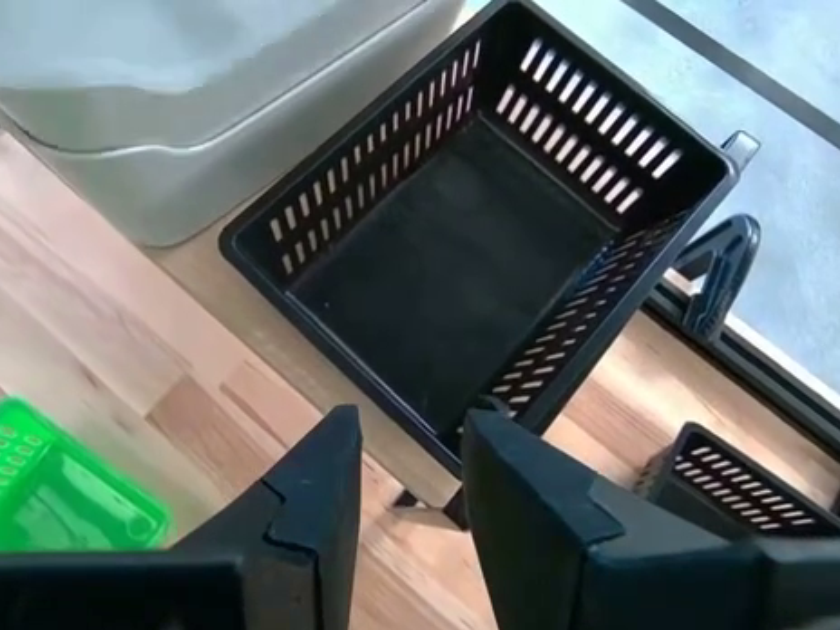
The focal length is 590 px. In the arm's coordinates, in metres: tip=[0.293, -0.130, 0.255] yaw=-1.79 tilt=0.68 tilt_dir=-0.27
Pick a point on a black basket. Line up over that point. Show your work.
Black basket: pixel (475, 238)
Going straight down, the gripper lands at: (356, 494)
Offset right in the image ≈ 0.043 m
Offset up in the image ≈ 0.097 m
Image right, in the arm's axes = (cos(yaw), sin(yaw)) = (cos(-1.79), sin(-1.79)) = (-0.217, -0.976)
Image up, in the arm's axes = (-sin(yaw), cos(yaw)) = (0.976, -0.217)
Move = offset right × image right + offset up × image up = 0.043 × (-0.217, -0.976) + 0.097 × (0.976, -0.217) = (0.085, -0.063) m
Target = tip + move = (0.293, -0.130) + (0.085, -0.063) = (0.378, -0.193) m
Length of the move = √(0.085² + (-0.063)²) = 0.106 m
Lined up to begin with (within 0.02 m)? 0.106 ≥ 0.02, so no
